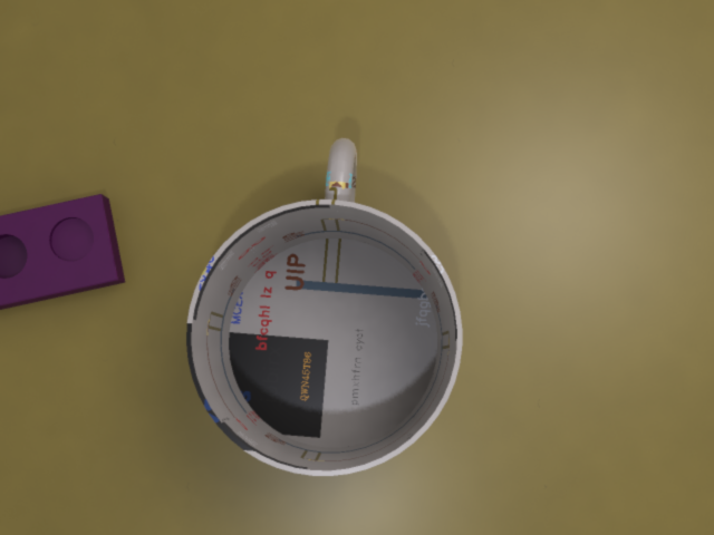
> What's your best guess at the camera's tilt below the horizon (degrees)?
approx. 84°
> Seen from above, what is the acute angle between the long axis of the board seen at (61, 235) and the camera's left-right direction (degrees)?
approx. 12°
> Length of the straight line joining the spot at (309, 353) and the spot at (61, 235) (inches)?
approx. 5 inches
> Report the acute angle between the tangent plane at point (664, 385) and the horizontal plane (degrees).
approx. 0°
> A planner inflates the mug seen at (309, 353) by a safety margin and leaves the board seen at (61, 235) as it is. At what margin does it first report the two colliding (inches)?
approx. 2 inches
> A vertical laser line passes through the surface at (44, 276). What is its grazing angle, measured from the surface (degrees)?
approx. 90°
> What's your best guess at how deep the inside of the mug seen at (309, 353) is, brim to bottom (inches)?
approx. 3 inches
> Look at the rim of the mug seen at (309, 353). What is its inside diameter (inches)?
approx. 4 inches
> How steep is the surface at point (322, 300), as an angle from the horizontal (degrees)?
approx. 0°
